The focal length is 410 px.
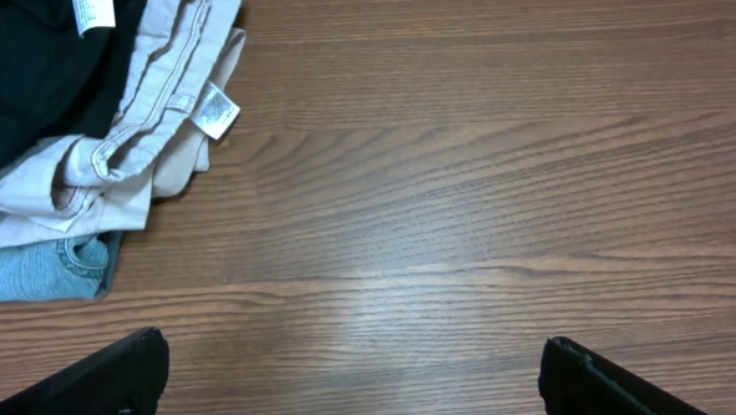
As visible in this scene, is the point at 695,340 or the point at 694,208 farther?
the point at 694,208

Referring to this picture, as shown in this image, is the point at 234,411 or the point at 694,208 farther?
the point at 694,208

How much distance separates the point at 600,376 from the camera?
7.4 cm

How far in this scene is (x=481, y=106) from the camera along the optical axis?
14.28 inches

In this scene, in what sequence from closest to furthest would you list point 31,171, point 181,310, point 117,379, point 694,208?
point 117,379 → point 31,171 → point 181,310 → point 694,208

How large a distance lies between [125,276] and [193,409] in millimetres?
110

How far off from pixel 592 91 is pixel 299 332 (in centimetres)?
33.5

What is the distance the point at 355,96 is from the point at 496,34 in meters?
0.152

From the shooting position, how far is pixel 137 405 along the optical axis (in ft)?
0.272

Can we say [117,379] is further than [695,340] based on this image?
No

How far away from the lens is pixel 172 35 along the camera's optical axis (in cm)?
29.6

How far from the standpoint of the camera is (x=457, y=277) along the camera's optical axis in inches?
12.52

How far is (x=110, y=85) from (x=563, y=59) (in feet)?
1.246

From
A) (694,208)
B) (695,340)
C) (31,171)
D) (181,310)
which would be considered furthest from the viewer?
(694,208)

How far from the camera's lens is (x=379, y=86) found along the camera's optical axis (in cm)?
36.0

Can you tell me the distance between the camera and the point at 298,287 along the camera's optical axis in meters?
0.306

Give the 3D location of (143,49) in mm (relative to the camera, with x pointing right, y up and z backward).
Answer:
(-160, 113, -282)

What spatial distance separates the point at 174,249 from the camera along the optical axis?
0.305 metres

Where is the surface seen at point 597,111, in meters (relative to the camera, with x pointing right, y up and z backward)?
(0.209, 0.087, -0.372)

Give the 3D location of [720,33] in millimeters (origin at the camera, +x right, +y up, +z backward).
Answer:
(350, 173, -408)

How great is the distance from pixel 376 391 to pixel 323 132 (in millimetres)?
208

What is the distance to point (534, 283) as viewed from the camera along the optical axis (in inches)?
12.68

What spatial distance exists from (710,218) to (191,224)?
43.3 cm
